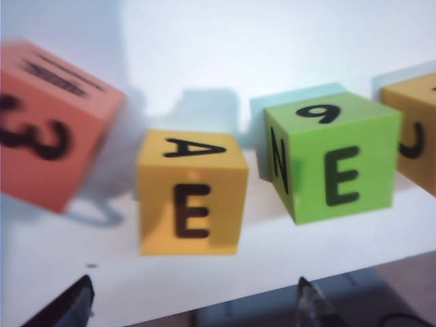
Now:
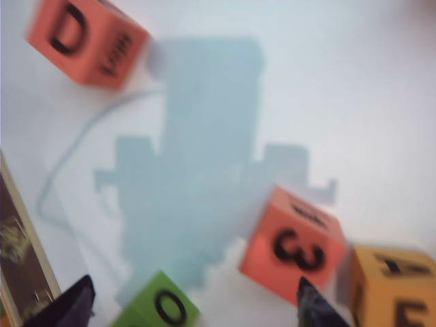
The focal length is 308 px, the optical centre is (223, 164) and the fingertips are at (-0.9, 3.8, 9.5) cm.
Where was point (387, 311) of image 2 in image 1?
[166, 198]
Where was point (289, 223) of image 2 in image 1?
[13, 88]
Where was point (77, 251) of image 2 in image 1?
out of view
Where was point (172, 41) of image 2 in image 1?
out of view
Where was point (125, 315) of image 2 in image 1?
out of view
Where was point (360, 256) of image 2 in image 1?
[145, 141]
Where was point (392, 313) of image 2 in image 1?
[171, 200]
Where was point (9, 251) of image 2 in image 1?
out of view
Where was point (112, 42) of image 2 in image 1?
out of view
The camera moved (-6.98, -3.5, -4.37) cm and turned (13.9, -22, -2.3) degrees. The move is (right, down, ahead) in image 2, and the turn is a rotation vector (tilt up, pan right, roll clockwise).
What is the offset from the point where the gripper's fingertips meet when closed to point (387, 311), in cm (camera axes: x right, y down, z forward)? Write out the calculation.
Same point in image 1: (166, 198)
Lens distortion: small
With the camera's turn undone = (166, 198) rotated by (-13.9, 22, 2.3) degrees = (283, 278)
Disparity in x = 283 - 387 = -104 px
Pixels from centre = 283 - 223 = 60 px
Depth = (focal length × move right - pixels from centre × move ahead) / disparity = (308 × (-6.98) - 60 × (-4.37)) / (-104) = (-2149.84 - (-262.2)) / (-104) = -1887.64 / (-104) = 18.2 cm
Right of the camera = (x - centre x) × depth / focal length = (387 - 223) × 18.2 / 308 = 9.7 cm
Down from the camera = (y - centre y) × depth / focal length = (311 - 164) × 18.2 / 308 = 8.7 cm
Offset = (right, down, depth) - fingertips = (9.7, 8.7, 18.2) - (-0.9, 3.8, 9.5) = (10.6, 4.9, 8.7) cm
Between the fingers? no
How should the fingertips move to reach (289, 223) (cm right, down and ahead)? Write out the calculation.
Same point in image 1: (13, 88)
Lens distortion: small
With the camera's turn undone = (13, 88) rotated by (-13.9, 22, 2.3) degrees = (161, 166)
Disparity in x = 161 - 289 = -128 px
Pixels from centre = 161 - 223 = -62 px
Depth = (focal length × move right - pixels from centre × move ahead) / disparity = (308 × (-6.98) - (-62) × (-4.37)) / (-128) = (-2149.84 - 270.94) / (-128) = -2420.78 / (-128) = 18.9 cm
Right of the camera = (x - centre x) × depth / focal length = (289 - 223) × 18.9 / 308 = 4.0 cm
Down from the camera = (y - centre y) × depth / focal length = (223 - 164) × 18.9 / 308 = 3.6 cm
Offset = (right, down, depth) - fingertips = (4.0, 3.6, 18.9) - (-0.9, 3.8, 9.5) = (4.9, -0.2, 9.4) cm
Between the fingers? no
